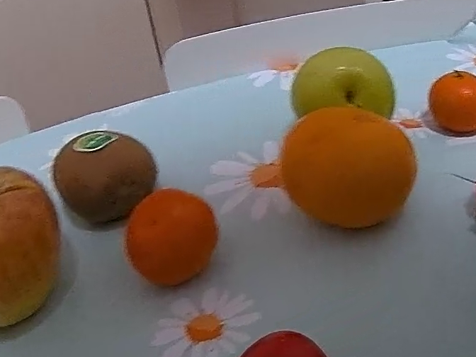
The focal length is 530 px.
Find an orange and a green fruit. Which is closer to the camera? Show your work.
Orange: pixel (349, 166), depth ≈ 20.2 cm
Green fruit: pixel (337, 74), depth ≈ 25.2 cm
Compare the depths: 20.2 < 25.2
Closer to the camera: orange
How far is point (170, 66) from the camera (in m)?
0.34
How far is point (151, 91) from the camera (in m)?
1.23
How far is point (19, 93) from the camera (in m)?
1.12
